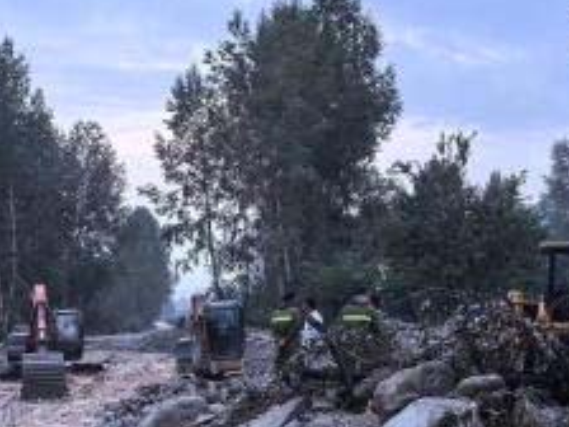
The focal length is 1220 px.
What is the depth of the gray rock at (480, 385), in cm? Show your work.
Edges: (455, 391), (503, 378)
Physical span ≈ 35.0 cm
Span in the image = √((503 - 455)² + (391 - 378)²) = 50 px
Distance from the camera = focal length · physical span / span in the image = 1220 · 35.0 / 50 = 854.0 cm
